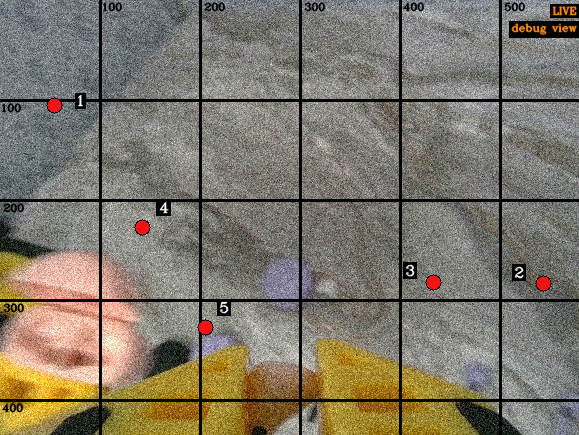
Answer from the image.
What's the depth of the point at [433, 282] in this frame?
It's 13.6 inches away.
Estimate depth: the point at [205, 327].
Depth: 15.6 inches.
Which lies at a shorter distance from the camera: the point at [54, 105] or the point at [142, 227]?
It looks like the point at [142, 227] is nearer.
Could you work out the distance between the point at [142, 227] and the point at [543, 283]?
It comes to 17.0 inches.
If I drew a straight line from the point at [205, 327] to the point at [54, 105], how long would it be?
Somewhere around 21.0 inches.
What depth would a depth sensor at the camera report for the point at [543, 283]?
I'd say 12.4 inches.
